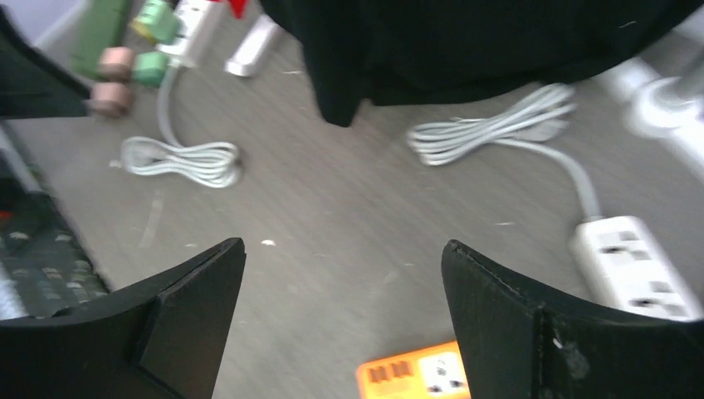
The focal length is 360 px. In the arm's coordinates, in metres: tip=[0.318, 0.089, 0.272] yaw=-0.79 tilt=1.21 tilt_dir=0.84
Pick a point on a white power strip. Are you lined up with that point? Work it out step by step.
White power strip: pixel (638, 286)
Where the gripper would land if lowered vertically: (385, 297)
Error right in the picture ≈ 0.224 m
Error up in the picture ≈ 0.000 m
Picture right, in the arm's axes = (cos(yaw), sin(yaw)) = (cos(-0.79), sin(-0.79)) = (0.704, -0.710)
Picture up, in the arm's axes = (-sin(yaw), cos(yaw)) = (0.710, 0.704)
Move = error right × picture right + error up × picture up = 0.224 × (0.704, -0.710) + 0.000 × (0.710, 0.704) = (0.158, -0.159) m
New position = tip + move = (0.318, 0.089) + (0.158, -0.159) = (0.476, -0.070) m
Length of the move = √(0.158² + (-0.159)²) = 0.224 m
Lined up (within 0.02 m)? 0.224 ≥ 0.02, so no
